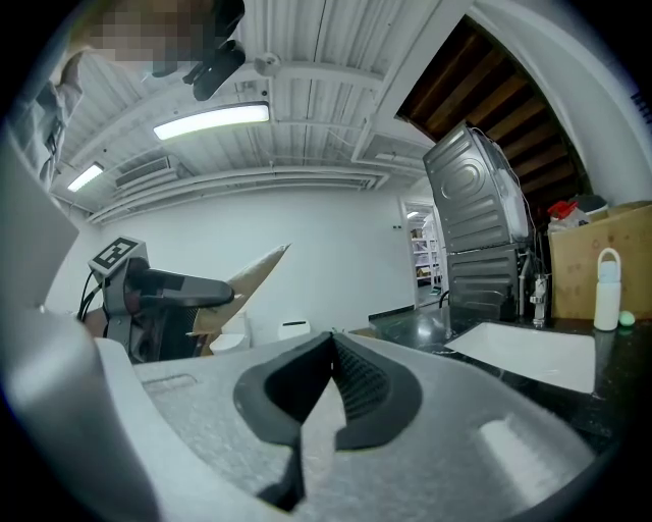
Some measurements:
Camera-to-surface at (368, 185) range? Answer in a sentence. It's 2.6 meters away.
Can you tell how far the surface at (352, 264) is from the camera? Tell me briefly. Maybe 2.4 meters.
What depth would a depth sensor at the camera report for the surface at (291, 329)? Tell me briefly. Approximately 1.8 meters.
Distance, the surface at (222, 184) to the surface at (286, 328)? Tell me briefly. ~2.3 meters
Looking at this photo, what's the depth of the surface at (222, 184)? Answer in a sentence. That's 1.9 meters.
